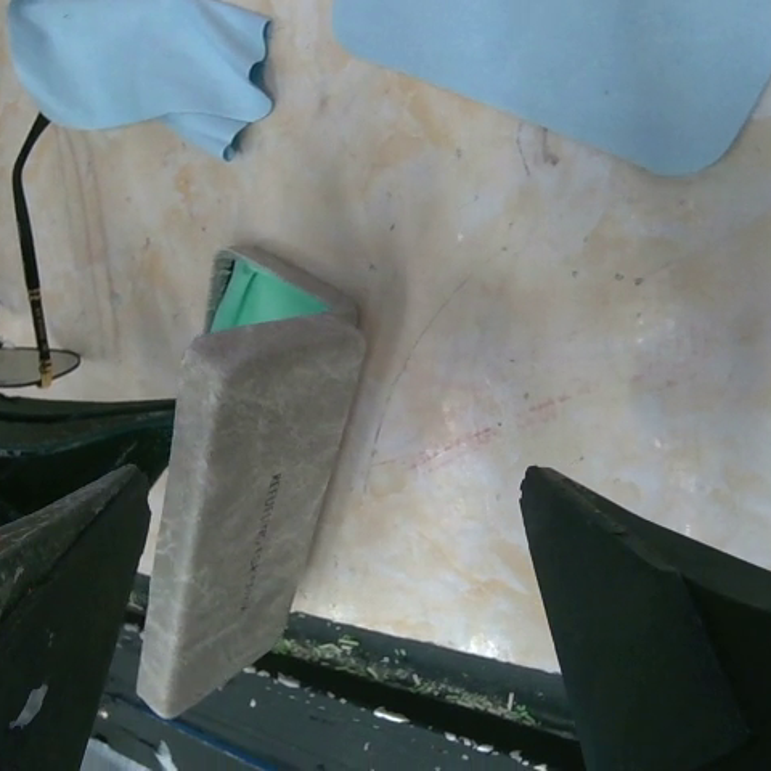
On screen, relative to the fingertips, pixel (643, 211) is higher.
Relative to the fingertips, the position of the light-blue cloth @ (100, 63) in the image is higher.
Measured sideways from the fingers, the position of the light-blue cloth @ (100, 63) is 10.6 cm left.
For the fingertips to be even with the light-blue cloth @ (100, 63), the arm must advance 20.3 cm.
